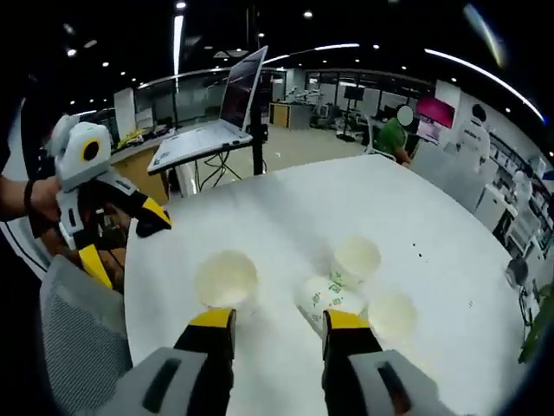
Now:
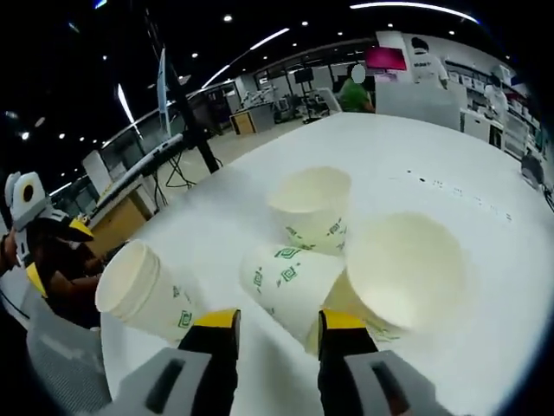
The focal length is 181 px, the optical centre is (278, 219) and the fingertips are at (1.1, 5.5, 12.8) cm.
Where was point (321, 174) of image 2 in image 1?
[365, 247]
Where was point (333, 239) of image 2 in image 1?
[356, 286]
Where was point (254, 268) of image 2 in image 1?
[314, 291]
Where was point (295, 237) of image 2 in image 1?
[337, 278]
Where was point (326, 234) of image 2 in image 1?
[355, 283]
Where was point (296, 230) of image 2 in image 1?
[342, 275]
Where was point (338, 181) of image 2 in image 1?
[374, 259]
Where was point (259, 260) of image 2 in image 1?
[318, 287]
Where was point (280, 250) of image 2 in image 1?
[331, 285]
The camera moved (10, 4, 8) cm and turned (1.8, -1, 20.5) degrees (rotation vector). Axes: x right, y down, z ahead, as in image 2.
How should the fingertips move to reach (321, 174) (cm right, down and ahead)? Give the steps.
Match in image 1: (365, 247)
Lens distortion: too large to triangulate
Depth by eye ≈ 16.5 cm
Right of the camera ≈ 4.1 cm
Down from the camera ≈ -4.2 cm
From the fingertips = (right, down, depth) − fingertips = (4.1, -4.2, 16.5) − (1.1, 5.5, 12.8) = (3.0, -9.7, 3.7) cm
Is that point where the fingertips would close? no
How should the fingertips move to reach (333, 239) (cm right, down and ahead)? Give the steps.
Match in image 1: (356, 286)
Lens distortion: too large to triangulate
Depth by eye ≈ 15.4 cm
Right of the camera ≈ 4.9 cm
Down from the camera ≈ 1.8 cm
From the fingertips = (right, down, depth) − fingertips = (4.9, 1.8, 15.4) − (1.1, 5.5, 12.8) = (3.8, -3.7, 2.6) cm
Is that point where the fingertips would close? no
